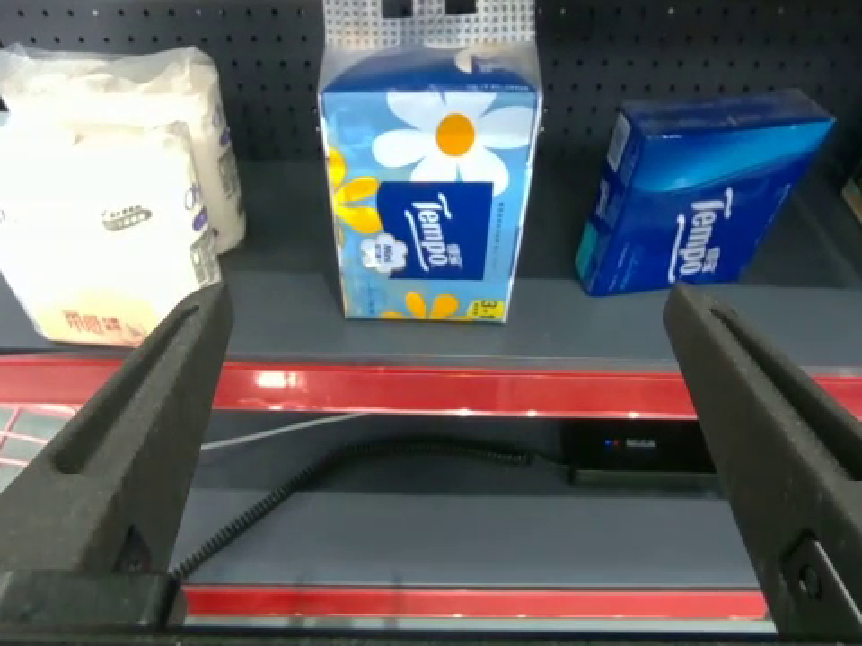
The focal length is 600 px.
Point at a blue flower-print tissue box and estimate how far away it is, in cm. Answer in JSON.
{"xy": [428, 104], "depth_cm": 35.2}
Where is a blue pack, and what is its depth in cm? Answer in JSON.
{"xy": [708, 158], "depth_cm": 41.5}
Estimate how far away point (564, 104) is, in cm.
60.3
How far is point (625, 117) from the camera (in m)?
0.417
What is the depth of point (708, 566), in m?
0.734
